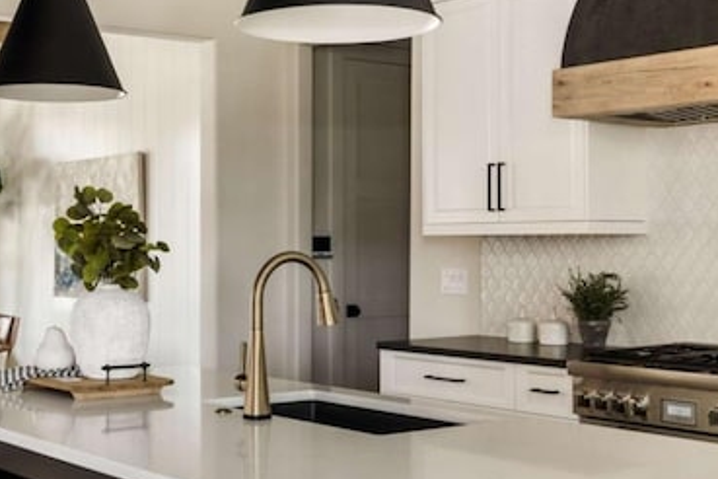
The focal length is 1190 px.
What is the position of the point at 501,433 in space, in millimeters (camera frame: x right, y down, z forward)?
(285, 391, 2422)

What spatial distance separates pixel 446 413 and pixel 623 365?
4.41 feet

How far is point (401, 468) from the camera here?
6.63 feet

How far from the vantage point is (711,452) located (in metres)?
2.21

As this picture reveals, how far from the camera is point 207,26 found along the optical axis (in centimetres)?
598

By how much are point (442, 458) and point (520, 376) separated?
2203 mm

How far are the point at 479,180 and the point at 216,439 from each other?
8.42 feet

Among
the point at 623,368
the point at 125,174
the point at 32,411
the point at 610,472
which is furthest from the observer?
the point at 125,174

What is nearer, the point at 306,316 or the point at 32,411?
the point at 32,411

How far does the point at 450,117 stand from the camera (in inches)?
190

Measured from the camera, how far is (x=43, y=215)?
8.87 metres

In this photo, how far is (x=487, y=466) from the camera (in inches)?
80.8

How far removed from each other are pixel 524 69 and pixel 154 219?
3.38m

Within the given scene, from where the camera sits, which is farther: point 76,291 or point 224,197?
point 76,291

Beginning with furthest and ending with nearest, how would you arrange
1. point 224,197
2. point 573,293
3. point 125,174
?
point 125,174 > point 224,197 > point 573,293

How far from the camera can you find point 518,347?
4.60 m

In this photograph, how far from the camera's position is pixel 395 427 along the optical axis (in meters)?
2.73

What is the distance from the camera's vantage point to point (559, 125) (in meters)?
4.38

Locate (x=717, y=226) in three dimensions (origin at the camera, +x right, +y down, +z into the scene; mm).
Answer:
(1277, -45, 4359)

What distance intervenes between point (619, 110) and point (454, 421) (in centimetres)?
177

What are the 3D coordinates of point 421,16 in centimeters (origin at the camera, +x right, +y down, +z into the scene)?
(13, -46, 249)

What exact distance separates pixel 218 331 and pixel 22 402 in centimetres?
326

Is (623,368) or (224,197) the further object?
(224,197)
